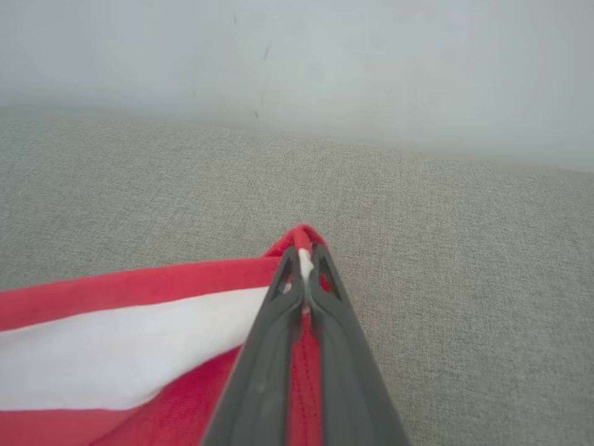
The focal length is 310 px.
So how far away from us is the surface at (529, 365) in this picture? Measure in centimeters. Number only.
14.7

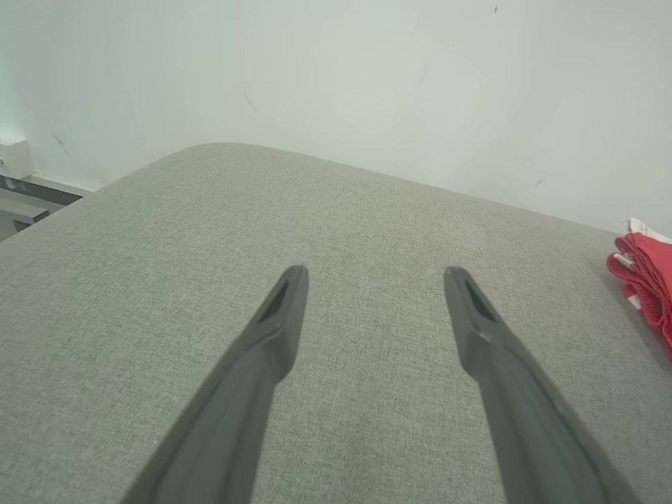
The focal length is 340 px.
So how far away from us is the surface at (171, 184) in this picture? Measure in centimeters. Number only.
38.4

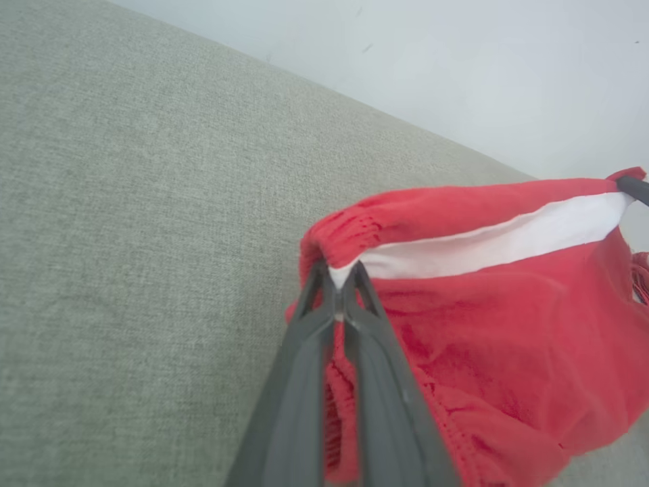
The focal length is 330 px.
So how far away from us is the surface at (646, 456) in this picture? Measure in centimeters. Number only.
21.9

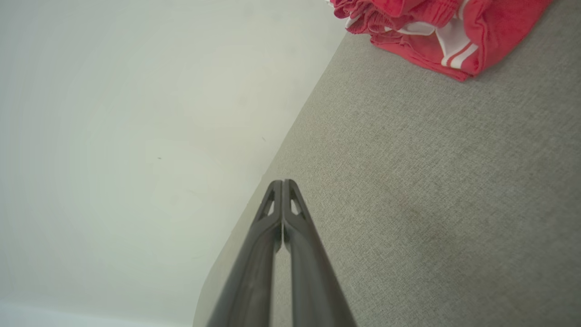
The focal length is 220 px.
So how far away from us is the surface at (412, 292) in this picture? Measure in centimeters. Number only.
15.2

